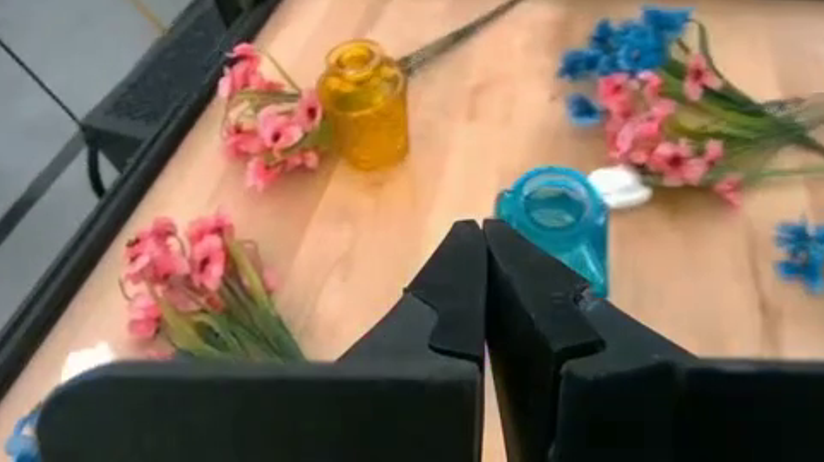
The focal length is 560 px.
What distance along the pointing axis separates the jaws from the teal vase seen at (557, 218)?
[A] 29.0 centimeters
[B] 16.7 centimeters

[B] 16.7 centimeters

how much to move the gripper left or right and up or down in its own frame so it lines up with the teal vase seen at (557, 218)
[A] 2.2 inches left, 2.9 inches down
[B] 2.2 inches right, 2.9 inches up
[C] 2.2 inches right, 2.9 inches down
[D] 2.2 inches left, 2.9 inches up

[C] 2.2 inches right, 2.9 inches down

